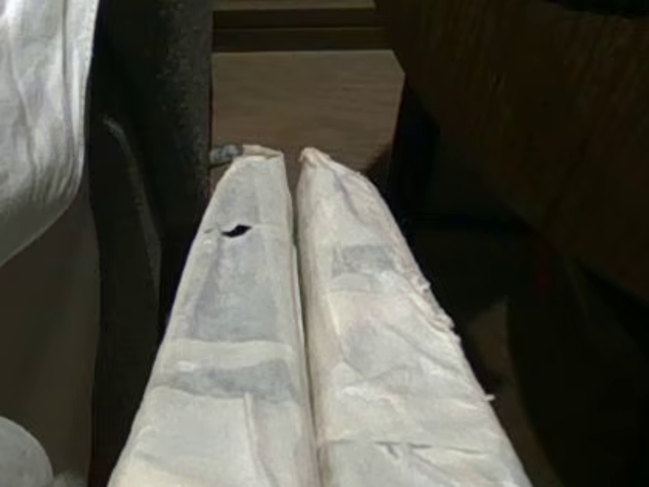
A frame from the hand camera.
- Find the depth of point <617, 405>. Report lengths in cm.
- 77.8 centimeters
- distance camera point <439, 79>
Report lengths in cm.
- 34.1 centimeters
- Distance from camera to point <2, 101> minus distance to point <254, 408>: what is it? Report lengths in cm.
- 14.1 centimeters
- Say how much deeper point <544, 296> sits than point <5, 314>. Report lengths in cm.
- 51.0 centimeters
- Depth of point <332, 122> from the viewer? Report lengths in cm.
- 89.7 centimeters
- In three-dimensional space, how far apart are point <439, 79> and point <617, 405>? Report lengths in cm.
- 50.2 centimeters
